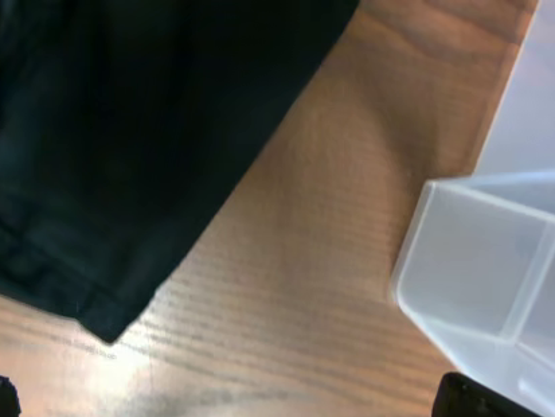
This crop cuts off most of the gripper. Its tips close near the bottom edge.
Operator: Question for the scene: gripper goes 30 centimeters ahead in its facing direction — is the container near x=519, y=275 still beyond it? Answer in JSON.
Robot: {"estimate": false}
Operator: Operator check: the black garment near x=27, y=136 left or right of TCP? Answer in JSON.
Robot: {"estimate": "left"}
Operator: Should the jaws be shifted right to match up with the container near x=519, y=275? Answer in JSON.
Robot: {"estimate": true}
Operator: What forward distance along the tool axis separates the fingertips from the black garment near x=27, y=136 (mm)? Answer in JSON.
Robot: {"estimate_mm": 80}
